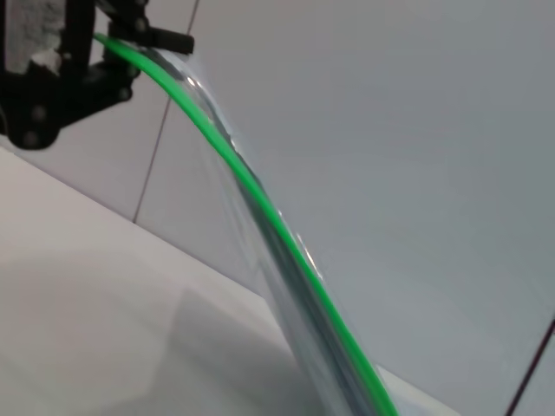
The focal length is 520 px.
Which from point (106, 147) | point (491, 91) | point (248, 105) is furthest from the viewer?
point (106, 147)

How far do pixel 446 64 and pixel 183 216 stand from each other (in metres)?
0.30

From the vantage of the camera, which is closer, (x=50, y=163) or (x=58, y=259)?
(x=58, y=259)

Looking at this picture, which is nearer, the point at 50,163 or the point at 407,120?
the point at 407,120

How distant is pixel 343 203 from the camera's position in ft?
1.46

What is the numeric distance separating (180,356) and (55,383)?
86 millimetres

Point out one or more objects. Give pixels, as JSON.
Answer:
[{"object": "zipper", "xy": [261, 195]}]

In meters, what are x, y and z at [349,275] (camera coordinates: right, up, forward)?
(0.056, -0.056, 0.445)

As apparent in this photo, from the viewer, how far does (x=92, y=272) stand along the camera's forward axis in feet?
1.46

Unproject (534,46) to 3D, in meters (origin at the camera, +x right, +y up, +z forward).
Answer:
(0.172, 0.111, 0.362)

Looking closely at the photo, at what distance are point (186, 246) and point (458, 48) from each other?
32.1 centimetres

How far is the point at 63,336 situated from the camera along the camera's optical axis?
34.1cm

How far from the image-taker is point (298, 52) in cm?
46.1

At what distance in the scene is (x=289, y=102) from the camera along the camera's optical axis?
1.540 ft

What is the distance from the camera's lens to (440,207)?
0.40 m

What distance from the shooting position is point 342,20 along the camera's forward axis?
1.435 feet

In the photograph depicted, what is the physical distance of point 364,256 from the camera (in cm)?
43.6

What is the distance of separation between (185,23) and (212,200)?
18.0 centimetres
